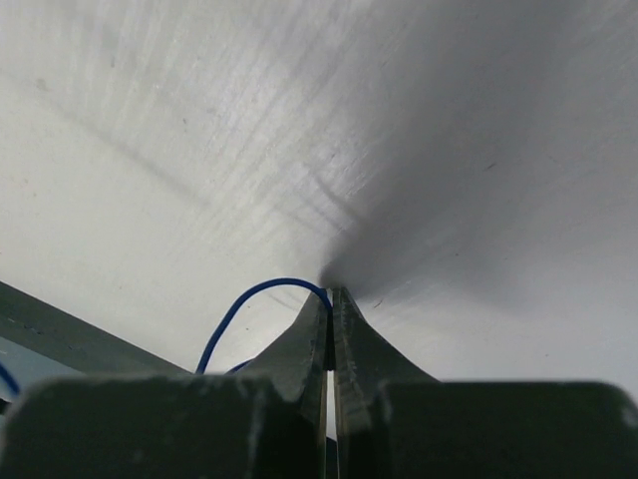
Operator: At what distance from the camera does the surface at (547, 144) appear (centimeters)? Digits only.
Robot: 8.5
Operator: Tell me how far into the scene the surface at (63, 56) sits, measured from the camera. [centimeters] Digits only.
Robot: 10.3
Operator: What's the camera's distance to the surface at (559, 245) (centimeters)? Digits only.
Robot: 10.5
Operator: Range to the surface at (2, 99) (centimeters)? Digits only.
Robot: 12.1
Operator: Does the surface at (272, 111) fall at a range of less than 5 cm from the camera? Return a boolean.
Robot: false
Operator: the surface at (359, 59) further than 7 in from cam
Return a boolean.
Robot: false
